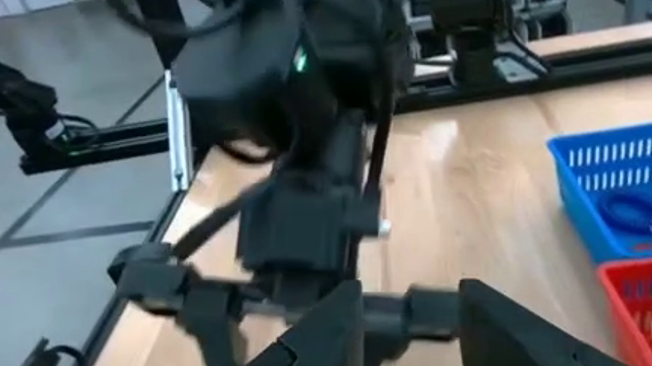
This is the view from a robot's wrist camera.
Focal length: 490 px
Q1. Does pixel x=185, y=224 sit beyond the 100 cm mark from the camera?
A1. no

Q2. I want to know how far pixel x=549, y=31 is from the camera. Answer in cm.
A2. It's roughly 213.1 cm from the lens.

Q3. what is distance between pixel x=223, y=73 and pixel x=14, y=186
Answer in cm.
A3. Roughly 310.5 cm in a straight line.

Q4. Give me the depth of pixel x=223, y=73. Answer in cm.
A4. It's 22.3 cm away.

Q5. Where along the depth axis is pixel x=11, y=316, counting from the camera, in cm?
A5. Around 185.0 cm.

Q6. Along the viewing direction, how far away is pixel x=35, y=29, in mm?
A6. The depth is 5648 mm.

